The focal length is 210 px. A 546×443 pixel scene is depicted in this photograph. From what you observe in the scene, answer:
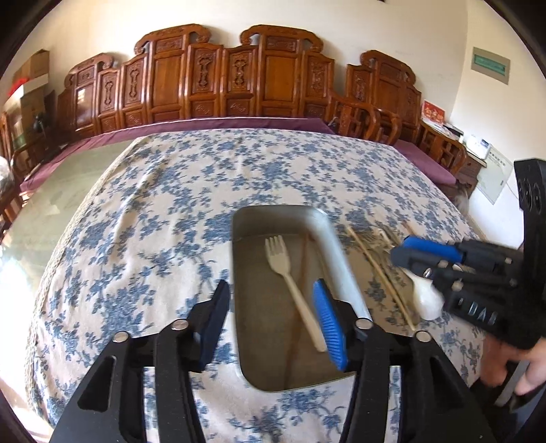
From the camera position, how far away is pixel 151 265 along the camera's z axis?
243mm

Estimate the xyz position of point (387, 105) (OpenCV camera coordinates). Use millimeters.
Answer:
(841, -929, 1163)

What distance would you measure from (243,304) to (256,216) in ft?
0.374

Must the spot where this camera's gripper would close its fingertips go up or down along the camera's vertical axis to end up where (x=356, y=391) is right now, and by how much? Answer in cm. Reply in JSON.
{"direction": "down", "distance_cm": 1.6}

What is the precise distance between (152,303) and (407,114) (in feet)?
6.060

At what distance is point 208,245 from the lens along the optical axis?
0.280 m

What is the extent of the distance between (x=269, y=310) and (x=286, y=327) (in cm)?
2.7

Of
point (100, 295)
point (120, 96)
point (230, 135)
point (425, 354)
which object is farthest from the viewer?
point (120, 96)

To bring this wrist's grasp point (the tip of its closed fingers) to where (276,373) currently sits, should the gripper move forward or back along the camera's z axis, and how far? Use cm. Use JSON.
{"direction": "forward", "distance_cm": 4.3}

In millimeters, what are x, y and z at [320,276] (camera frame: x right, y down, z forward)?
(61, 58, 260)

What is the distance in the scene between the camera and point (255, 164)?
45.3 centimetres

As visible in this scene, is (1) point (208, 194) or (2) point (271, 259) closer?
(2) point (271, 259)

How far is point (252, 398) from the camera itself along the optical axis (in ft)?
0.499

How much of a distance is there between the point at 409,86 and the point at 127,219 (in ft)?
6.149

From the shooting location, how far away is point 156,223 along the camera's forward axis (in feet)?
0.981

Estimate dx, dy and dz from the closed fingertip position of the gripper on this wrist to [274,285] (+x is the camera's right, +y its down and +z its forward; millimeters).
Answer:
(2, 30, 115)

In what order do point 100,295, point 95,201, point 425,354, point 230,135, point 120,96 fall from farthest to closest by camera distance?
point 120,96 > point 230,135 > point 95,201 > point 100,295 > point 425,354

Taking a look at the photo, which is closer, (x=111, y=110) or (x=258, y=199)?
(x=258, y=199)

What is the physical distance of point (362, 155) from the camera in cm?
58.2

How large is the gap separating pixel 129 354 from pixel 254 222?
233 millimetres

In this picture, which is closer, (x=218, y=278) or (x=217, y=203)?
(x=218, y=278)

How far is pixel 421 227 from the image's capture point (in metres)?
0.362

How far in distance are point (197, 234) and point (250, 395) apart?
0.729 feet

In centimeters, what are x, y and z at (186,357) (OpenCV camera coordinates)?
(-3.2, 4.6, 6.2)

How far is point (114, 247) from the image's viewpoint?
0.251 m

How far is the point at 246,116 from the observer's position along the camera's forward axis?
3.760 ft

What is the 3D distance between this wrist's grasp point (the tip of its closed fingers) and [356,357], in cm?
7.4
